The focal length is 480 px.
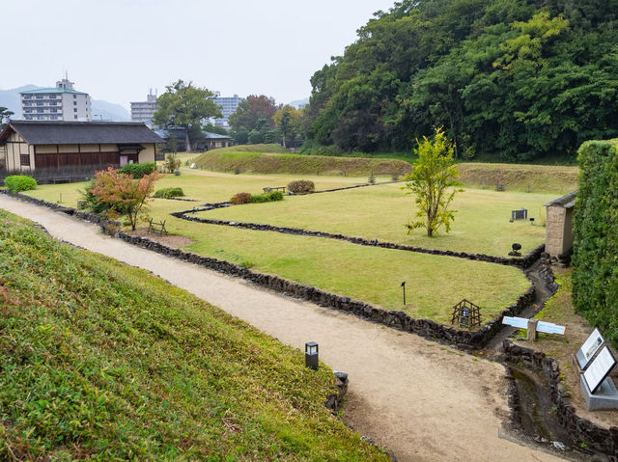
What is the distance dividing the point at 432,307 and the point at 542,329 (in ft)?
8.79

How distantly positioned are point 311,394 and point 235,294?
676 cm

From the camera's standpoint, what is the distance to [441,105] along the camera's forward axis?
54.8 m

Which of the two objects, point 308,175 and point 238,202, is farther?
point 308,175

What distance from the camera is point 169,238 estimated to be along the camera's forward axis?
20.4 meters

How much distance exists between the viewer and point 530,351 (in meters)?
9.90

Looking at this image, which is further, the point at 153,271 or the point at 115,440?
the point at 153,271

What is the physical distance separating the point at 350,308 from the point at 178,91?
243ft

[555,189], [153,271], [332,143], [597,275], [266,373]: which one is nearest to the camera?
[266,373]

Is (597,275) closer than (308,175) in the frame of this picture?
Yes

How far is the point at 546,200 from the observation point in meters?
32.2

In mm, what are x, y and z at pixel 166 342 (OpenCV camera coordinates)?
(-1973, 1552, 6707)

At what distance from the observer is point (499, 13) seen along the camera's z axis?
54.0m

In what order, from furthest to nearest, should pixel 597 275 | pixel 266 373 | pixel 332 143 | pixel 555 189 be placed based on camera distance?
1. pixel 332 143
2. pixel 555 189
3. pixel 597 275
4. pixel 266 373

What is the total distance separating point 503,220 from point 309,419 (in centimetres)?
2005

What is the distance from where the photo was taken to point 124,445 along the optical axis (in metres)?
4.14

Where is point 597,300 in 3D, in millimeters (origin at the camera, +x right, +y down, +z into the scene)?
(6037, 1456, 10141)

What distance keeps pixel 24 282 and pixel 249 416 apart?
307 centimetres

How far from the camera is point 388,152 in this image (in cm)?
6266

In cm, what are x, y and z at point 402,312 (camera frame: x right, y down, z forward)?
(222, 193, 1155)

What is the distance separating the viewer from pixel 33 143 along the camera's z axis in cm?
3962

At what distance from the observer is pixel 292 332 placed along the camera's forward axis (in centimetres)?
1109

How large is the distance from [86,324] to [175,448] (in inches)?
80.4
